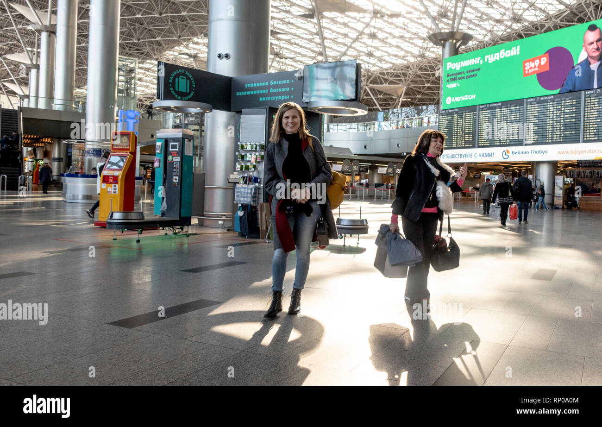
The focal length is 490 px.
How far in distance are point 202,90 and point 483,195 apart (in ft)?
47.2

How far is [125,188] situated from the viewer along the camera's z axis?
442 inches

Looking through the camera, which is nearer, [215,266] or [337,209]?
[215,266]

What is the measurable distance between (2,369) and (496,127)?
2177 cm

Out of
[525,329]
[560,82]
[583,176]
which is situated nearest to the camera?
[525,329]

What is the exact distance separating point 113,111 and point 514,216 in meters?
18.4

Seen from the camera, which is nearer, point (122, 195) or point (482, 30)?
point (122, 195)

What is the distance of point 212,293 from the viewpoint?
4.89 m

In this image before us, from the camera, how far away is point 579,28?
18875 mm

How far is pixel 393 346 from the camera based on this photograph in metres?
3.38

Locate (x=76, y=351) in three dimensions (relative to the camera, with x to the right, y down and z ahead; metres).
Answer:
(-1.41, 0.87, 3.12)

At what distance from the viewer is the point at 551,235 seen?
1211 cm

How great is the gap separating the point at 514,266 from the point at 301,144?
181 inches

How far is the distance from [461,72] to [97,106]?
17.1 meters

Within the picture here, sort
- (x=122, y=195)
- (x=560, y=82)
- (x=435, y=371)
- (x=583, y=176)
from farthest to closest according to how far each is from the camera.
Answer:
1. (x=583, y=176)
2. (x=560, y=82)
3. (x=122, y=195)
4. (x=435, y=371)

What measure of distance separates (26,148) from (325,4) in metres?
32.9

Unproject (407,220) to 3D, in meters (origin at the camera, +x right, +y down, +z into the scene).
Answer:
(0.95, 0.06, 4.40)

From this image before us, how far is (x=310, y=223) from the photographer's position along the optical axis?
4.01m

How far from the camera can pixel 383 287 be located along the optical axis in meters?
5.41

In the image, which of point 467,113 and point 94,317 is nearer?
point 94,317

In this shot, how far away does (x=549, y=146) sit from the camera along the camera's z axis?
19.7 metres

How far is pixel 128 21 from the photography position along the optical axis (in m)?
48.8

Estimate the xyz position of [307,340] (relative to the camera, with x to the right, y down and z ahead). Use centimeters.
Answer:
(5, 89, 347)
